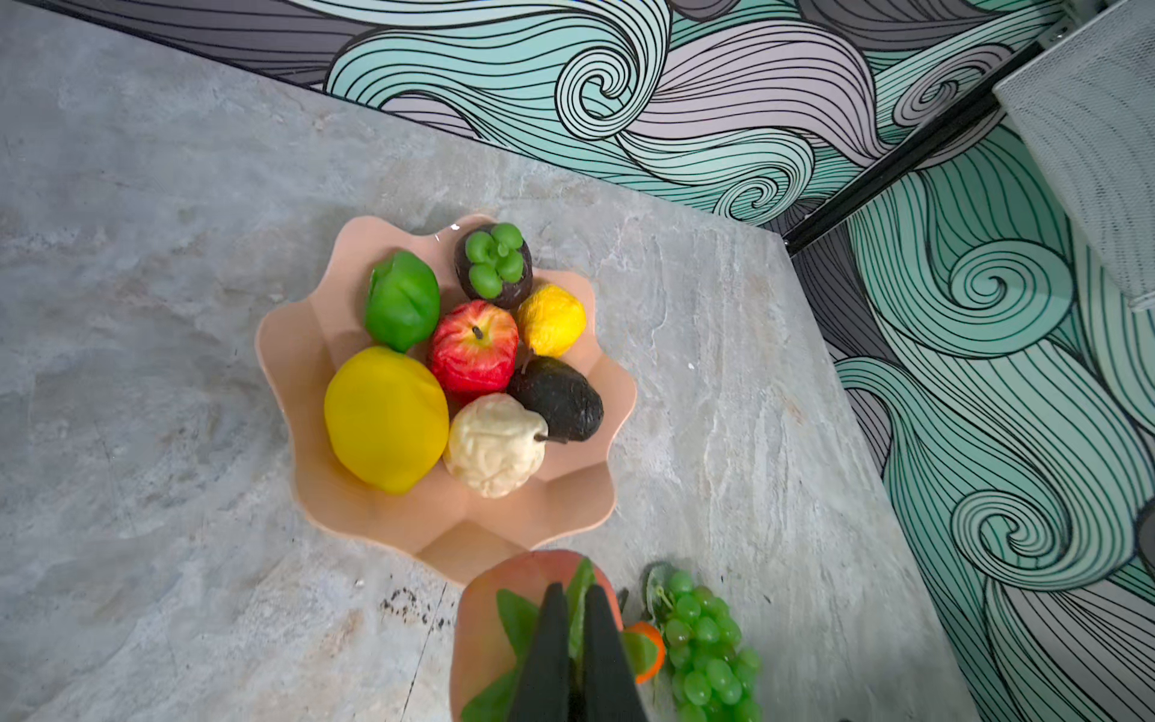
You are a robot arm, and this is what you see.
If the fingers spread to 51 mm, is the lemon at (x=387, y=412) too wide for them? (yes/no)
Yes

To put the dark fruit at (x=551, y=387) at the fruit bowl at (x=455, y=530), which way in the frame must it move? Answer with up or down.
Down

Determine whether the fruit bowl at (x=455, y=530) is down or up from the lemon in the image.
Down

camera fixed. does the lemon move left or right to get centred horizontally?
Right

